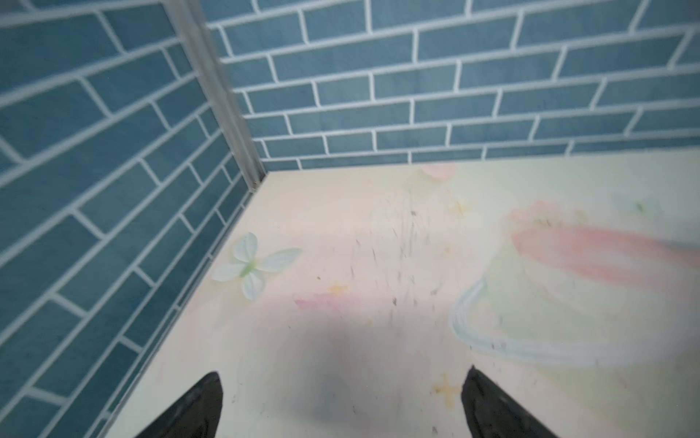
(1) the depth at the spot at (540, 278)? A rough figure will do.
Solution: 241 mm
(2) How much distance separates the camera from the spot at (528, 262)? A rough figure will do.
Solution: 254 mm
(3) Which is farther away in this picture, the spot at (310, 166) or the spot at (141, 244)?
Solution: the spot at (310, 166)
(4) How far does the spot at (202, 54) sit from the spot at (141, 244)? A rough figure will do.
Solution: 265 mm
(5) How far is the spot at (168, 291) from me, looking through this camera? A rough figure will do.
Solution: 336 mm
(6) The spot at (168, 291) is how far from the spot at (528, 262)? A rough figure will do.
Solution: 443 mm
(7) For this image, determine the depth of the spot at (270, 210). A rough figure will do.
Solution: 382 mm
